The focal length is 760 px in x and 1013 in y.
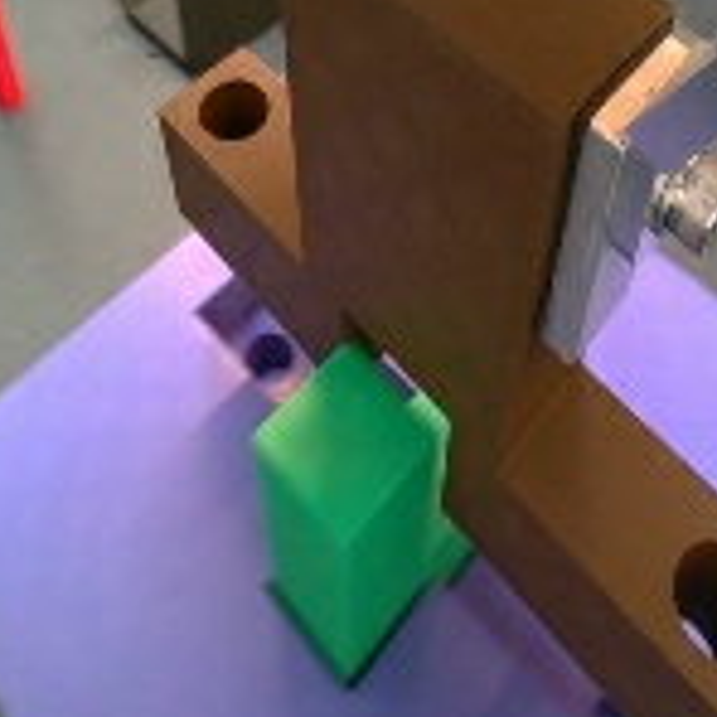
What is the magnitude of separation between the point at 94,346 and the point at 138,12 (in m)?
0.23

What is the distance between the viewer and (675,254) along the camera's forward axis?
0.35 metres

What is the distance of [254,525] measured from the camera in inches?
8.78

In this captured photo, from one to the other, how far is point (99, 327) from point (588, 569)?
0.574 ft

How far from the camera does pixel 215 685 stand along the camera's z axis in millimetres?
201

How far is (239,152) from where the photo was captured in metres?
0.21

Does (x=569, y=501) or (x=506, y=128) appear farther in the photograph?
(x=569, y=501)

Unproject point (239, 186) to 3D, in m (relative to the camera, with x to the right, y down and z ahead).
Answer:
(-0.031, -0.034, 0.202)

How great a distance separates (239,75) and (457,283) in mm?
109

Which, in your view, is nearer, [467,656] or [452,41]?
[452,41]

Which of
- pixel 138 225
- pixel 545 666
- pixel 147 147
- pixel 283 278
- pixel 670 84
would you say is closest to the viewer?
pixel 670 84

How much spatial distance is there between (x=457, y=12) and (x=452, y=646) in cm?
13.4

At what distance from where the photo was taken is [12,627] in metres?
0.21

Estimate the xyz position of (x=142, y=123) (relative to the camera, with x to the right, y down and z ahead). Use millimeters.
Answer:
(-111, -91, 394)

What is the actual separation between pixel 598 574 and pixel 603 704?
83 mm

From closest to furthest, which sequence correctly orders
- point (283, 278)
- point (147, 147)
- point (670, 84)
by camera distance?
point (670, 84) < point (283, 278) < point (147, 147)

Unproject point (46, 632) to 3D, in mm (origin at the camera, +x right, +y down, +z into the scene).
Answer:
(-83, 55, 208)

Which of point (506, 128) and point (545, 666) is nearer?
point (506, 128)

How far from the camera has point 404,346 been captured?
168 mm

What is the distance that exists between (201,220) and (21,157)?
0.20 meters

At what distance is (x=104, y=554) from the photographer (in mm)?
219

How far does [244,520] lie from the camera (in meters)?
0.22

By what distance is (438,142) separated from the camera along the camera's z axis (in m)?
0.12
